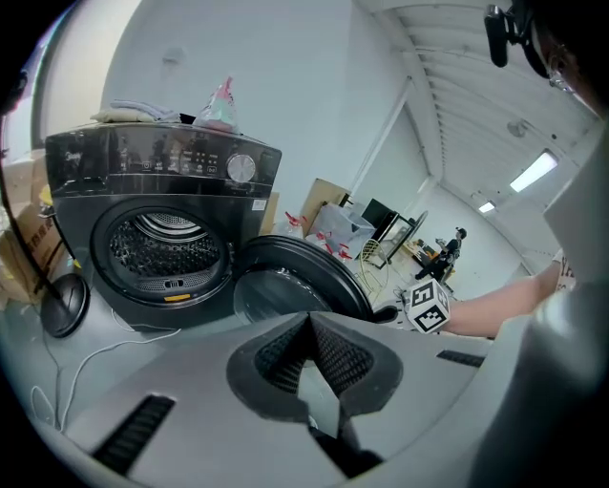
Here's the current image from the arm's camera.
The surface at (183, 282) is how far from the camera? approx. 0.45 m
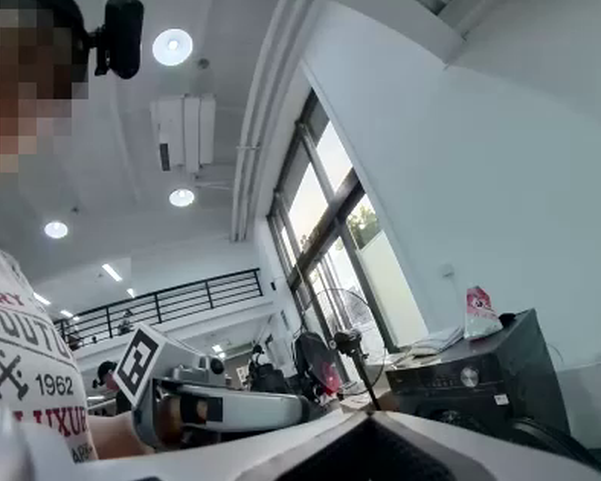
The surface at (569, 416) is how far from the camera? approx. 0.35 m
